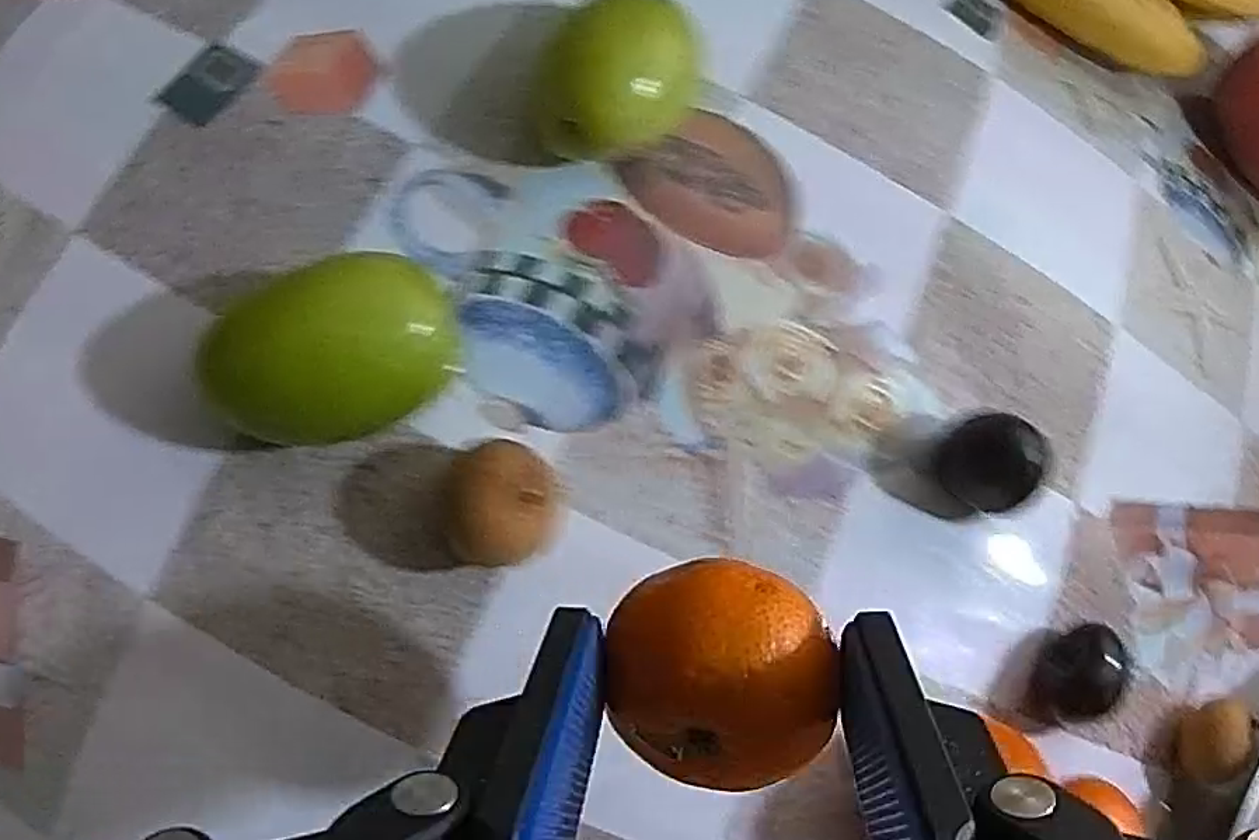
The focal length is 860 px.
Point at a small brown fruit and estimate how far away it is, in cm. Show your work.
Location: (505, 504)
Edge pixels: (504, 439), (504, 565)
Apparent size = 565 - 439 = 126 px
Actual size ≈ 2.5 cm
Distance = focal length * actual size / apparent size = 860 * 2.5 / 126 = 17.1 cm
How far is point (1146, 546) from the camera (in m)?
0.23
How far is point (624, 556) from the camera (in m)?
0.19
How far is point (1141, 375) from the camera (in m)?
0.25
